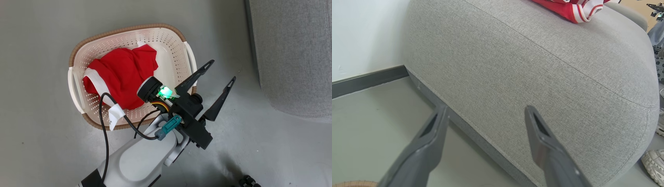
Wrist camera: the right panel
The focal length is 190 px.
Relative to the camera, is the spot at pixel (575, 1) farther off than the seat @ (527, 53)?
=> yes
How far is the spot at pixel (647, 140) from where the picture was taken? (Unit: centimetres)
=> 28.5 cm
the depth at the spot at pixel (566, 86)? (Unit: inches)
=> 11.2 in
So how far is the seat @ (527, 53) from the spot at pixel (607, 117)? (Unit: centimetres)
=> 14.9 cm
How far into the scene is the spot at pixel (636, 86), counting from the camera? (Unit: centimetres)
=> 28.9 cm
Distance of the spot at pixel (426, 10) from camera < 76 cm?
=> yes
